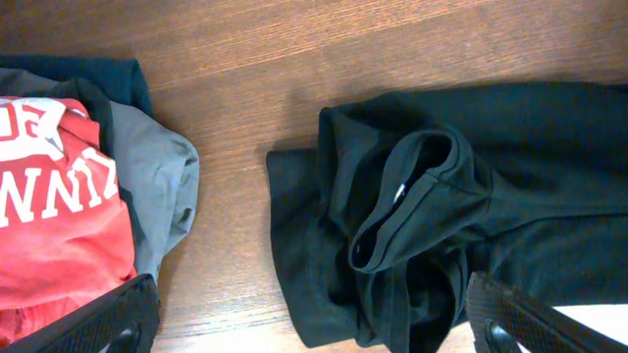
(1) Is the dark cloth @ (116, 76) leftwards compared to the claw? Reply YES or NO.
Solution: YES
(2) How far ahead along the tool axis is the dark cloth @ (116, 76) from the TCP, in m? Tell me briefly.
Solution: The approach-axis offset between the TCP and the dark cloth @ (116, 76) is 0.238 meters.
